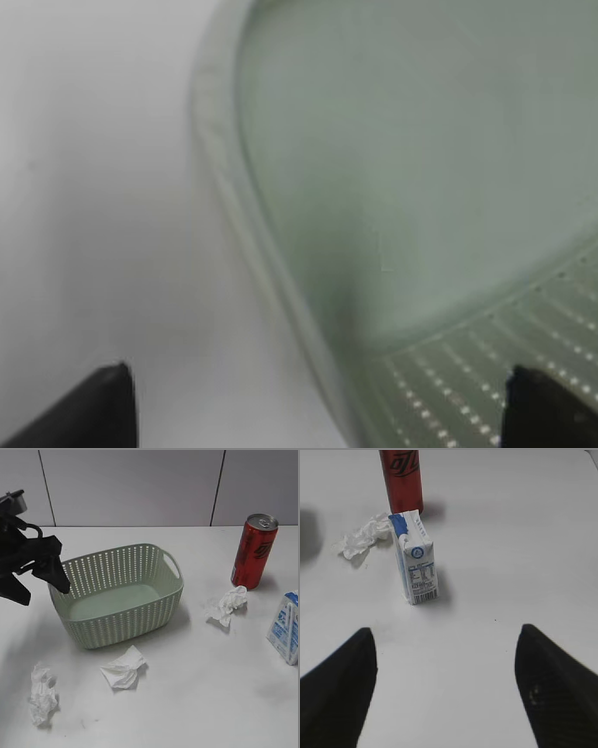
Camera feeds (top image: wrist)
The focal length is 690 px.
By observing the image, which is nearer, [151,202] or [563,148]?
[151,202]

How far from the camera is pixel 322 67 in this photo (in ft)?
0.72

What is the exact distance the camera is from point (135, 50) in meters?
0.19

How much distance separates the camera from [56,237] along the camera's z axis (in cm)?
19.3

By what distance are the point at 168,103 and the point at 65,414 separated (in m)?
0.12

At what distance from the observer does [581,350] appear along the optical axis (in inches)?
9.92

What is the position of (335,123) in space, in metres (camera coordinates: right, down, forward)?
(0.012, -0.033, 0.225)

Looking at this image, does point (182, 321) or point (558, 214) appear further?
point (558, 214)

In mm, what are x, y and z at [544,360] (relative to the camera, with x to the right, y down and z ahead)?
(89, 49, 249)

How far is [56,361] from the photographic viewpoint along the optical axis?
0.20 metres

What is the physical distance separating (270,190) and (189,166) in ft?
0.10

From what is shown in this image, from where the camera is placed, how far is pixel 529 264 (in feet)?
0.85

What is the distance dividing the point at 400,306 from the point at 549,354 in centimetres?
5.8

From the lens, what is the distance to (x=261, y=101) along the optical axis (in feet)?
0.70

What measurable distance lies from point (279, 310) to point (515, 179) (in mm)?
100

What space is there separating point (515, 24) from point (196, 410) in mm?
168

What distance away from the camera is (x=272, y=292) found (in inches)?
8.72

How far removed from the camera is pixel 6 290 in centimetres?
19.0

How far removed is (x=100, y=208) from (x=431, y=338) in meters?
0.13

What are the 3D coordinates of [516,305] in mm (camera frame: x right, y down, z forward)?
(83, 31, 261)
